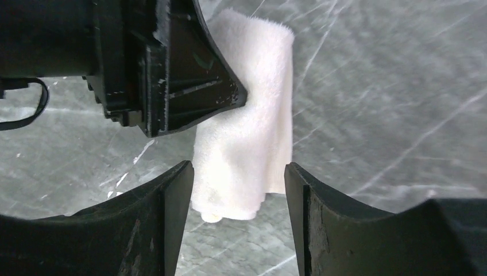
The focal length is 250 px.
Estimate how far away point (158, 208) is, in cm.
9.2
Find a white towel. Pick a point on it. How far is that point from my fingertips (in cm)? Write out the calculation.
Where the fingertips would meet: pixel (238, 168), depth: about 14.9 cm
White towel: pixel (244, 138), depth: about 19.9 cm
Ahead = object depth - fingertip depth = 19.9 - 14.9 = 5.0 cm
Right of the fingertips: about 0.3 cm
Down from the fingertips: about -1.8 cm
Total distance = sqrt(ahead^2 + right^2 + down^2) = sqrt(5.0^2 + 0.3^2 + (-1.8)^2) = 5.3 cm
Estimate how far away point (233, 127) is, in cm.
19.8
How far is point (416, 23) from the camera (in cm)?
25.3
